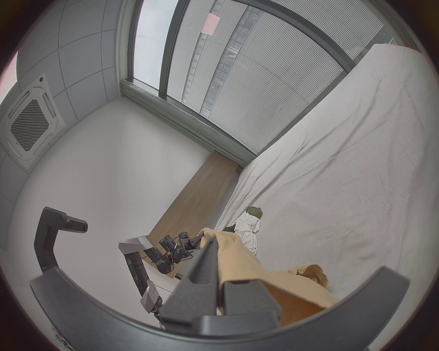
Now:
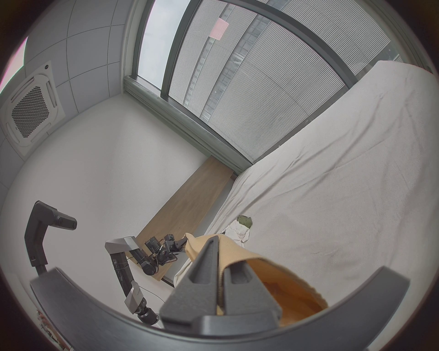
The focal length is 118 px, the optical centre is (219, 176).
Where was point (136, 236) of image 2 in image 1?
[147, 235]
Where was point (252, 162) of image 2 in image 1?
[256, 154]
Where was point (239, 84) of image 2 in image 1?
[237, 77]
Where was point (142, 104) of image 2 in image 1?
[141, 105]
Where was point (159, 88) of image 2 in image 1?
[156, 88]
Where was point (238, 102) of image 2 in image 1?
[238, 94]
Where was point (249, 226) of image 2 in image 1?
[259, 216]
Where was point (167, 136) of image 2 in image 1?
[169, 135]
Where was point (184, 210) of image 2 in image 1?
[192, 206]
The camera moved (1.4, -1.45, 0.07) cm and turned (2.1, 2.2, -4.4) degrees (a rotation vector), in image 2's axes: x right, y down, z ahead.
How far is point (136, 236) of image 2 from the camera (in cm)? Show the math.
Match in image 1: (147, 235)
Lens distortion: too large to triangulate
Depth ~ 88.4 cm
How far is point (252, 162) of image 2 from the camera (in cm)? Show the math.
Match in image 1: (256, 154)
Lens distortion: small
Corrected for the turn = (256, 154) rotated by (-2.1, -2.2, 4.4) degrees = (252, 161)
Disparity in y = 161 - 162 = -1 px, too small to triangulate
Depth ~ 150.3 cm
